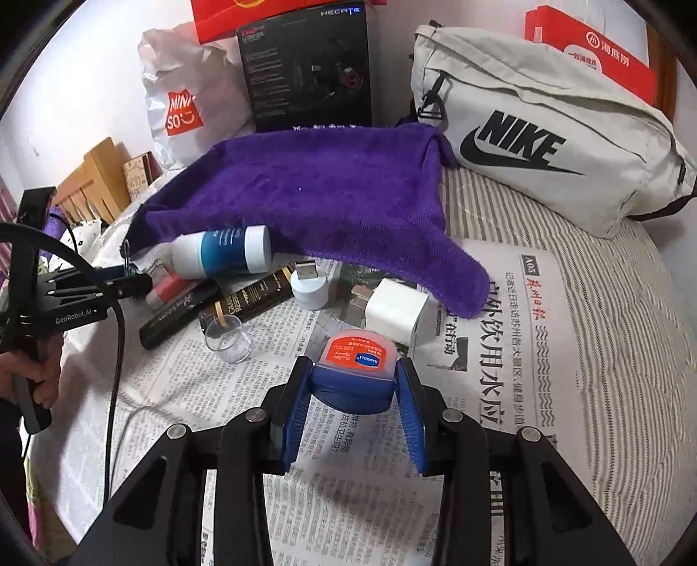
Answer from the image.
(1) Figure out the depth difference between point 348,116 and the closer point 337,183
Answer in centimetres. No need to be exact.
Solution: About 8 centimetres
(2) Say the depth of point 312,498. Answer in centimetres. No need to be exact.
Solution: About 10 centimetres
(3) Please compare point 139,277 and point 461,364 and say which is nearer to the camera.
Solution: Point 461,364
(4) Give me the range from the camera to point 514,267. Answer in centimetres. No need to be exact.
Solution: About 17 centimetres
